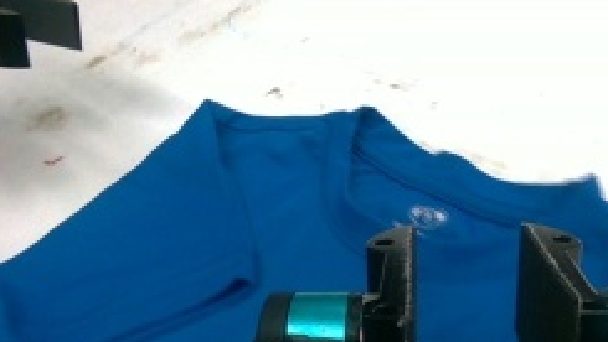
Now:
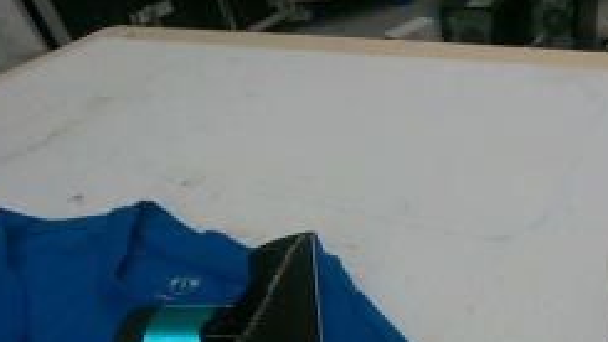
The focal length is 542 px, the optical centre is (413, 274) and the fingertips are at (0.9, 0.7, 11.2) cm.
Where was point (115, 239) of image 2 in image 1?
[336, 149]
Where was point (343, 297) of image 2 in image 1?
out of view
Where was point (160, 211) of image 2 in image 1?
[380, 120]
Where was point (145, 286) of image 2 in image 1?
[380, 211]
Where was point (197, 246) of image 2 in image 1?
[430, 168]
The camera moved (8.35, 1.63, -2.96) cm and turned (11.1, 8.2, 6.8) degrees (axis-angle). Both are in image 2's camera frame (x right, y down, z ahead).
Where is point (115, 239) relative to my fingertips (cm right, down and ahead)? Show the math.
In image 1: (336, 149)
Lens distortion: small
Corrected for the turn = (336, 149) rotated by (-11.1, -8.2, -6.8) degrees = (249, 268)
Disparity in x = 249 − 115 = 134 px
Pixels from centre = 249 − 413 = -164 px
Depth = (focal length × move right − pixels from centre × move ahead) / disparity = (542 × 8.35 − (-164) × (-2.96)) / 134 = (4525.7 − 485.44) / 134 = 4040.26 / 134 = 30.2 cm
Right of the camera ≈ -16.8 cm
Down from the camera ≈ -2.0 cm
From the fingertips = (right, down, depth) − fingertips = (-16.8, -2.0, 30.2) − (0.9, 0.7, 11.2) = (-17.7, -2.7, 19.0) cm
Between the fingers? no
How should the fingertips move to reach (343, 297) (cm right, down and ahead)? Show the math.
In image 1: out of view, so can't triangulate
Depth ≈ 23.3 cm
Right of the camera = (x − centre x) × depth / focal length = (343 − 413) × 23.3 / 542 = -3.0 cm
Down from the camera = (y − centre y) × depth / focal length = (297 − 274) × 23.3 / 542 = 1.0 cm
From the fingertips = (right, down, depth) − fingertips = (-3.0, 1.0, 23.3) − (0.9, 0.7, 11.2) = (-3.9, 0.3, 12.1) cm
Between the fingers? no
